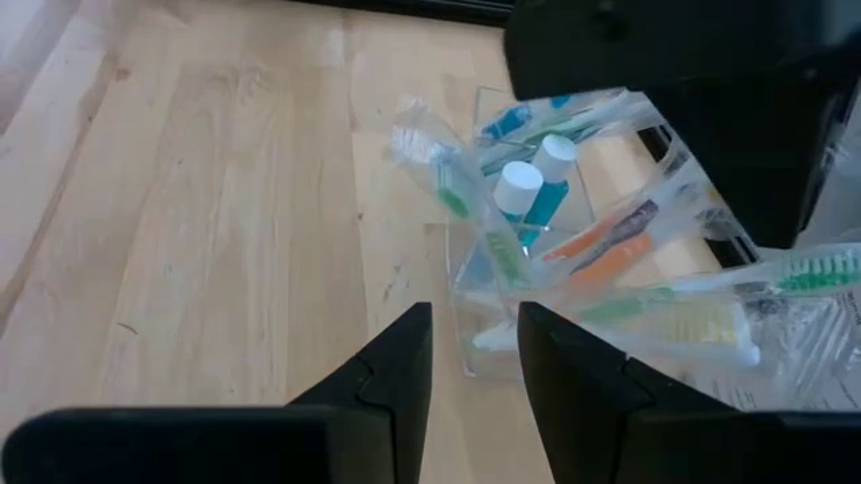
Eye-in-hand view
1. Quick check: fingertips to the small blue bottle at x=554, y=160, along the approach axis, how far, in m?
0.155
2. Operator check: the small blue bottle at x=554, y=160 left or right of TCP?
right
